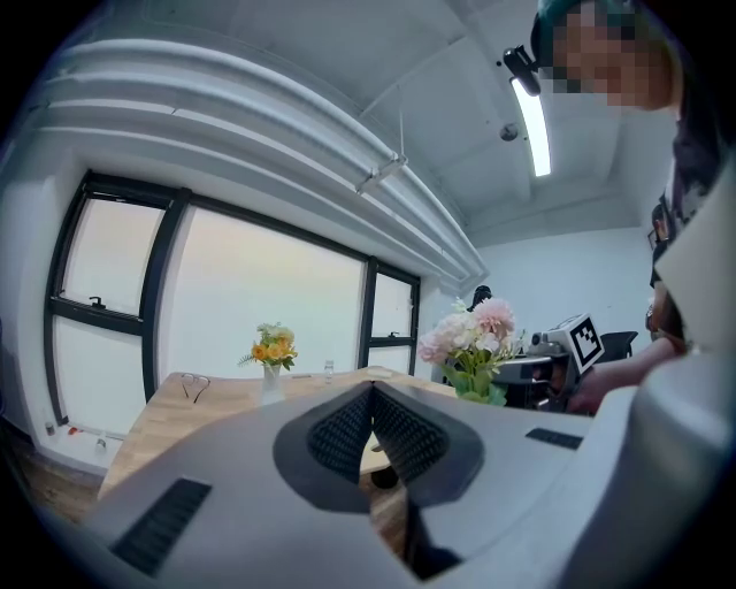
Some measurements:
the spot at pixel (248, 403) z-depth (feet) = 1.7
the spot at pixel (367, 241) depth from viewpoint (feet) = 4.8
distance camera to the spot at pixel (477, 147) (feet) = 5.1
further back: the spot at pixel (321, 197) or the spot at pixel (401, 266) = spot at pixel (401, 266)
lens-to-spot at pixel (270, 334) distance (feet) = 1.5
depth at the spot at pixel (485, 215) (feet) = 8.8
